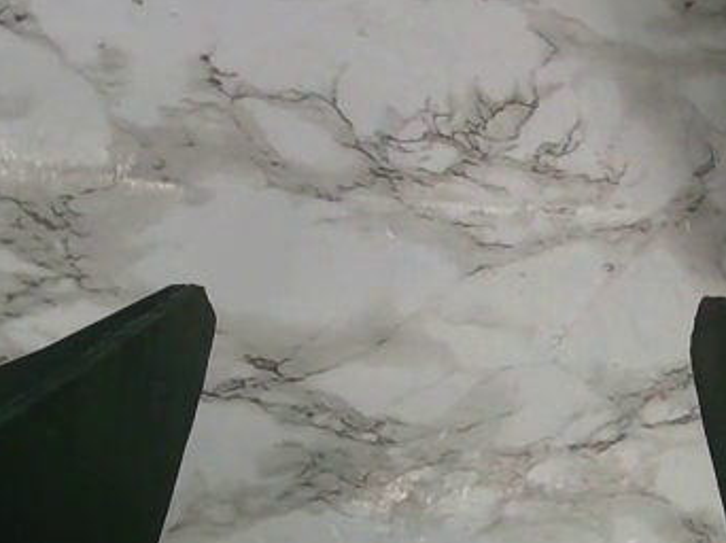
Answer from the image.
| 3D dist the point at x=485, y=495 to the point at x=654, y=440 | 0.090 m. |
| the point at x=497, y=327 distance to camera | 0.367 m. |
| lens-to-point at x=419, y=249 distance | 0.357 m. |
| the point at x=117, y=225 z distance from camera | 0.326 m. |
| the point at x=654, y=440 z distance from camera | 0.388 m. |
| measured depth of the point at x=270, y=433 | 0.340 m. |
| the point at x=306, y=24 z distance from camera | 0.345 m. |
